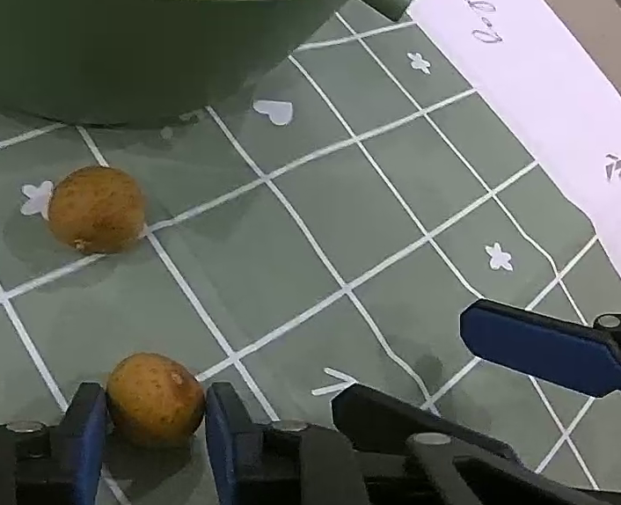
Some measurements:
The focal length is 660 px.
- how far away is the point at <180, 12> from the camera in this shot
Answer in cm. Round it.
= 14
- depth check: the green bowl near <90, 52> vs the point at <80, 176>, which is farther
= point at <80, 176>
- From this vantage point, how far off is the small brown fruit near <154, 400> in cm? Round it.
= 14
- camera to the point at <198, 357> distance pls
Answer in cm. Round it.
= 18
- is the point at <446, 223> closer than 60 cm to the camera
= yes
